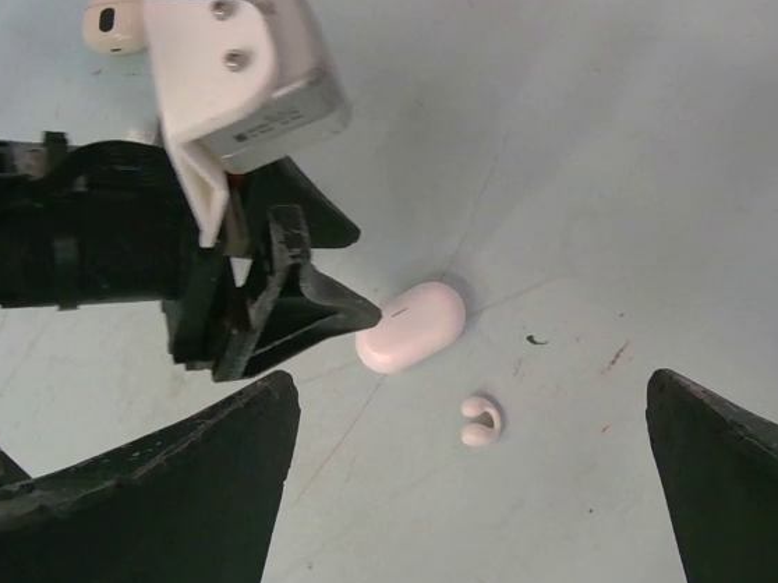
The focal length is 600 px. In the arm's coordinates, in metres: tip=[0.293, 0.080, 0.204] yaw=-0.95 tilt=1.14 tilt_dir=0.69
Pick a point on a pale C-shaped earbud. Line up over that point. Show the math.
Pale C-shaped earbud: pixel (481, 428)
Where the gripper would land: (533, 427)
Gap right in the picture ~ -0.028 m
Gap up in the picture ~ -0.001 m
Picture right, in the arm's axes = (cos(yaw), sin(yaw)) = (cos(-0.95), sin(-0.95)) = (0.582, -0.813)
Picture up, in the arm's axes = (-sin(yaw), cos(yaw)) = (0.813, 0.582)
Move = gap right * picture right + gap up * picture up = -0.028 * (0.582, -0.813) + (-0.001) * (0.813, 0.582) = (-0.017, 0.022) m
Target = tip + move = (0.293, 0.080) + (-0.017, 0.022) = (0.276, 0.102) m
Length of the move = sqrt((-0.017)**2 + 0.022**2) = 0.028 m
Lined up already (within 0.02 m)? 0.028 >= 0.02, so no
